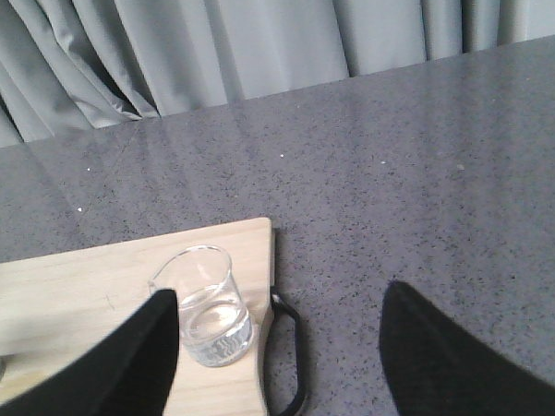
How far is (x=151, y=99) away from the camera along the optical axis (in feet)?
2.26

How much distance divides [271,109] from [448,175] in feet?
0.95

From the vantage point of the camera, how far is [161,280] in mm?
278

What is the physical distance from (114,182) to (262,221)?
0.25m

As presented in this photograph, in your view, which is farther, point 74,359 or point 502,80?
point 502,80

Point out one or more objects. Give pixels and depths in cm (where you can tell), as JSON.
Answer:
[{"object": "black handle", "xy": [300, 351], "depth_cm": 28.7}, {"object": "beaker", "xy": [211, 314]}]

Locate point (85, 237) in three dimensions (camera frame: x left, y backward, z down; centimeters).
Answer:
(19.6, -46.8, 3.0)

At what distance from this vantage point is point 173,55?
2.136 ft

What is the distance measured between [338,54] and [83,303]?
47.1cm

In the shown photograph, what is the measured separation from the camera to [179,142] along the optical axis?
60.3 cm

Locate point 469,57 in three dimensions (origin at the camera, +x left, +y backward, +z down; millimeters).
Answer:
(-261, -609, -204)

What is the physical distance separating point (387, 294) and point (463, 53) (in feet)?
2.05

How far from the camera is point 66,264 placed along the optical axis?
0.40 m

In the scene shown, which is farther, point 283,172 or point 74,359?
point 283,172

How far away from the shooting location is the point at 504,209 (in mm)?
359

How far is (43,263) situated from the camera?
413 mm

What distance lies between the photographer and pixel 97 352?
83 mm

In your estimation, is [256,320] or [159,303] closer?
[159,303]
